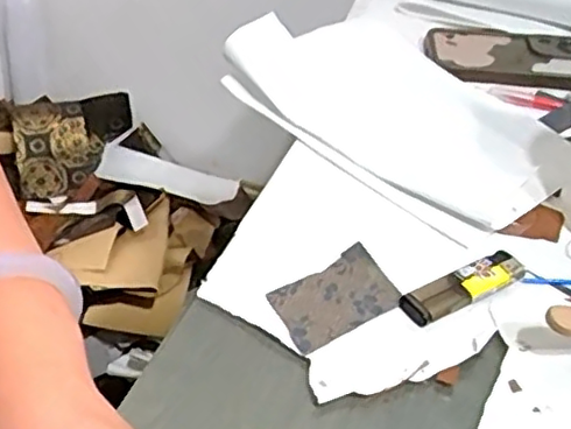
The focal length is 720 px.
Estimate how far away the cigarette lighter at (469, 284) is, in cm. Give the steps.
Opposite edges: (406, 314), (518, 262)
Real span ≈ 7.2 cm
Apparent span = √((518 - 406)² + (314 - 262)²) = 123 px
Depth = focal length · real span / apparent span = 720 · 7.2 / 123 = 42.1 cm
